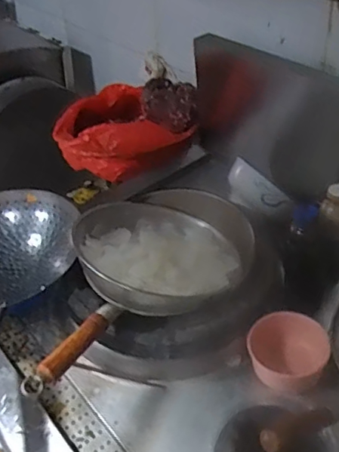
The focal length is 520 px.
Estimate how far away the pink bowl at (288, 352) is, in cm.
83.1
